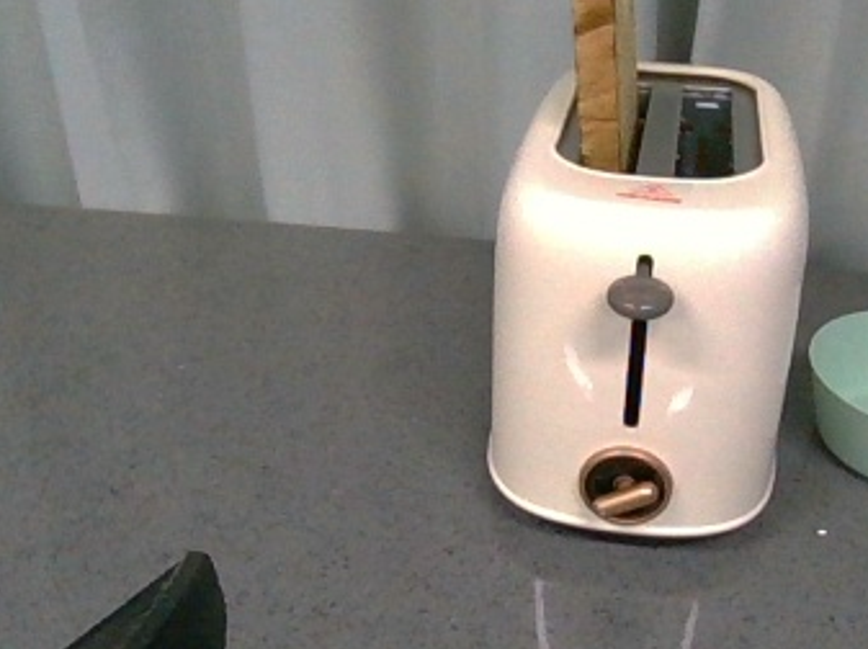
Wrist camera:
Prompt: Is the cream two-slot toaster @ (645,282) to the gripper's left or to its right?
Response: right

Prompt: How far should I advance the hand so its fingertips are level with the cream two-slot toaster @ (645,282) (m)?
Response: 0.258

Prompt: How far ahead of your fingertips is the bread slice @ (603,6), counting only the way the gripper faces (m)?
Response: 0.353

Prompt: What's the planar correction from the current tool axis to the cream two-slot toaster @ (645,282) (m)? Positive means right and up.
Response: [0.032, -0.084]

